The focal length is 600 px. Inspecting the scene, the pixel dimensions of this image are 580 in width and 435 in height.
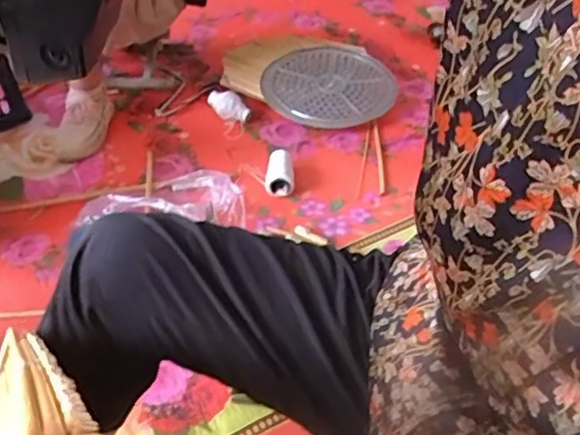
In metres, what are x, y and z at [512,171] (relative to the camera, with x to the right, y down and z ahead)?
(0.093, -0.019, 0.249)

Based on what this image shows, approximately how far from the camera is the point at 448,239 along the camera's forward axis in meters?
0.29

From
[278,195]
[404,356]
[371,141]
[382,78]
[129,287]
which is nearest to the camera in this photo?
[404,356]

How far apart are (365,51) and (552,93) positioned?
4.639 feet

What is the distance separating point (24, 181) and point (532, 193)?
3.713ft

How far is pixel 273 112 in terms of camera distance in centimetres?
141.3

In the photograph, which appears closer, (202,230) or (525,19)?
(525,19)

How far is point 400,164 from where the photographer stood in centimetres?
123.7

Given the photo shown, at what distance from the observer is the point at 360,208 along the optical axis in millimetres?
1146

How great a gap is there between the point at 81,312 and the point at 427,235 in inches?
13.64

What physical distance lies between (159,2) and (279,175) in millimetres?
514

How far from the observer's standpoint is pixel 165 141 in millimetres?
1302

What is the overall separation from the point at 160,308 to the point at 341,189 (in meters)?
0.70

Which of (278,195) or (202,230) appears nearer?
(202,230)

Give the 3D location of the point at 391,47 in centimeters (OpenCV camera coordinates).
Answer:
(28.0, -46.9, 164.5)

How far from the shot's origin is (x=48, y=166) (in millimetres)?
1233

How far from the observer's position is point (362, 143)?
132.5 centimetres

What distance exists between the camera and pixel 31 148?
49.82 inches

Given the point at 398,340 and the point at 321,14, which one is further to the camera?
the point at 321,14

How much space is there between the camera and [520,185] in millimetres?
249

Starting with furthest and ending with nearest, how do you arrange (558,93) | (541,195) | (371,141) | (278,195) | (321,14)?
1. (321,14)
2. (371,141)
3. (278,195)
4. (541,195)
5. (558,93)

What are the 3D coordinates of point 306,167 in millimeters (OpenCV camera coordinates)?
(36, -107, 1264)

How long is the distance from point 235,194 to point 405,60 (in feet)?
2.47
